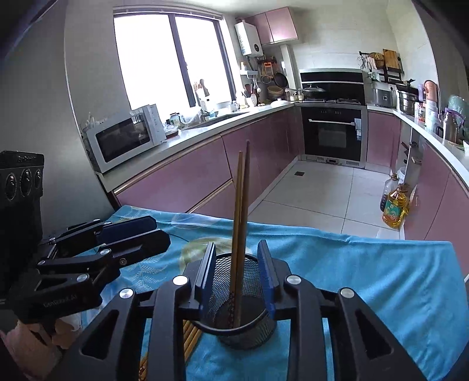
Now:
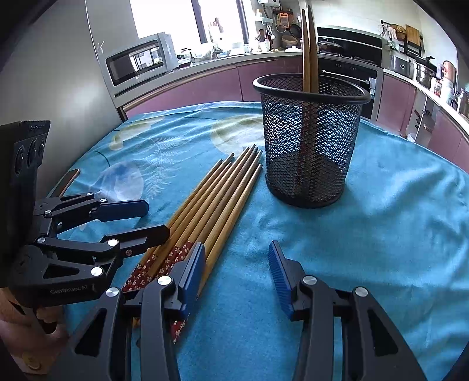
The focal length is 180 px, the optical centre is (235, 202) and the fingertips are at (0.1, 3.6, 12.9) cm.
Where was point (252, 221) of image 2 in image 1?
[200, 356]
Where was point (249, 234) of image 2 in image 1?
[197, 363]
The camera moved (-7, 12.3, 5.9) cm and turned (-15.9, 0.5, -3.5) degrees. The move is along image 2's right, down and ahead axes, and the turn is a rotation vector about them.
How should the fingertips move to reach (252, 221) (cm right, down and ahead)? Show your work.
Match in image 1: (200, 356)
Lens distortion: too large to triangulate
Depth by eye ≈ 15.0 cm
Right of the camera = (x - centre x) × depth / focal length = (252 - 235) × 15.0 / 180 = 1.4 cm
Down from the camera = (y - centre y) × depth / focal length = (221 - 202) × 15.0 / 180 = 1.6 cm
From the fingertips = (right, down, depth) - fingertips = (1.4, 1.6, 15.0) - (0.1, 3.6, 12.9) = (1.3, -2.0, 2.1) cm
Between the fingers? no
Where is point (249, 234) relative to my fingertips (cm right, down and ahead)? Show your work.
Match in image 1: (197, 363)
Lens distortion: too large to triangulate
Depth by eye ≈ 14.2 cm
Right of the camera = (x - centre x) × depth / focal length = (249 - 235) × 14.2 / 180 = 1.1 cm
Down from the camera = (y - centre y) × depth / focal length = (234 - 202) × 14.2 / 180 = 2.5 cm
From the fingertips = (right, down, depth) - fingertips = (1.1, 2.5, 14.2) - (0.1, 3.6, 12.9) = (1.0, -1.1, 1.3) cm
Between the fingers? no
